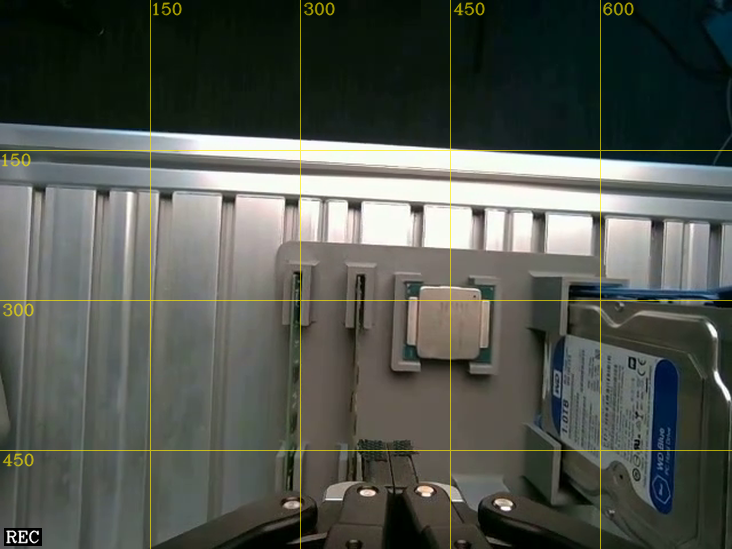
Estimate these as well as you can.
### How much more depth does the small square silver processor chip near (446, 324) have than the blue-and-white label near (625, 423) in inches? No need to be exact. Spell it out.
three inches

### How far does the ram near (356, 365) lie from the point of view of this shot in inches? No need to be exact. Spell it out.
eleven inches

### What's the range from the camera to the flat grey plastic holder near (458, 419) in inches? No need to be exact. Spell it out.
eleven inches

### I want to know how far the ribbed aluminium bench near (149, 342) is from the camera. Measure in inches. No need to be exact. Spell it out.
eleven inches

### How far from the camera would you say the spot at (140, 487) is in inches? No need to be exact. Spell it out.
eleven inches

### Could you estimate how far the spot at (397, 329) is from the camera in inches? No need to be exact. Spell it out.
eleven inches

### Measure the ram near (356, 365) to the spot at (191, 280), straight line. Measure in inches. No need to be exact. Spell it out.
five inches

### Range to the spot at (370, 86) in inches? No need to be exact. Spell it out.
forty-three inches

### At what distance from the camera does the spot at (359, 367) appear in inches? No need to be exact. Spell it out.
eleven inches

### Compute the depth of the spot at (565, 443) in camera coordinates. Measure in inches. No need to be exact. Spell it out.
ten inches

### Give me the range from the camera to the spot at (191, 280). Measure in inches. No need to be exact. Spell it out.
eleven inches

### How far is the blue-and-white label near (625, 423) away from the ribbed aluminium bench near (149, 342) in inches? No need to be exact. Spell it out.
ten inches

